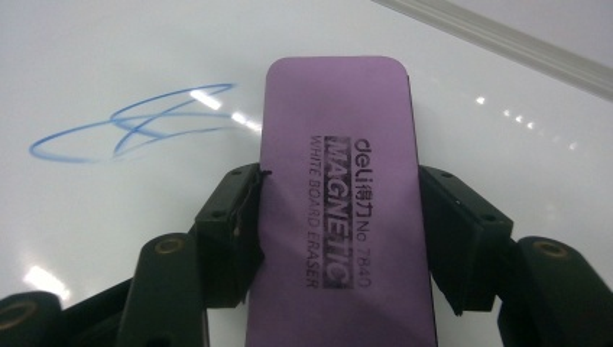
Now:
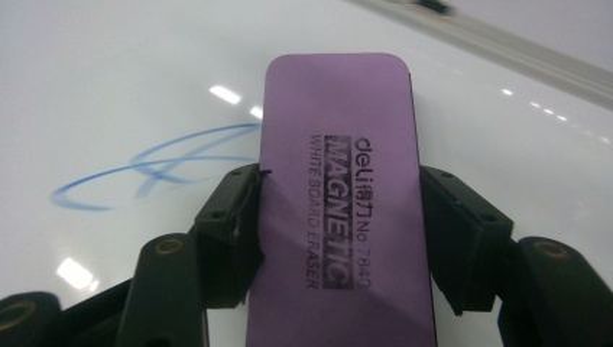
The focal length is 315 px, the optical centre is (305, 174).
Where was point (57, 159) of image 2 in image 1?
[35, 114]
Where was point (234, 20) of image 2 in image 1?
out of view
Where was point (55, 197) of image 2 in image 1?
[34, 149]
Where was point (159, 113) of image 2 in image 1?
[141, 72]
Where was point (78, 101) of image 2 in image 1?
[58, 60]
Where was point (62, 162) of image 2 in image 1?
[41, 117]
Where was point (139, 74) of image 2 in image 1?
[121, 36]
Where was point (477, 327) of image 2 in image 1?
hidden
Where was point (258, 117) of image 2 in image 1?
[238, 78]
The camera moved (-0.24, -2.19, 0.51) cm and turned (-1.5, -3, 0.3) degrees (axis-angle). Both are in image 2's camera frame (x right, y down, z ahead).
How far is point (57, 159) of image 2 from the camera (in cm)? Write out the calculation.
Same point in image 1: (35, 114)
Lens distortion: small
With the camera's turn undone = (35, 114) rotated by (1.5, 3, -0.3) degrees = (61, 109)
Parallax in y = 109 − 159 = -50 px
Pixels from centre = 109 − 174 = -65 px
Depth = (focal length × move down − pixels from centre × move ahead) / parallax = (315 × (-2.19) − (-65) × 0.51) / (-50) = (-689.85 − (-33.15)) / (-50) = -656.7 / (-50) = 13.1 cm
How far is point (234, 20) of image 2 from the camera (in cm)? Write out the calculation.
Same point in image 1: out of view, so can't triangulate
Depth by eye ≈ 15.1 cm
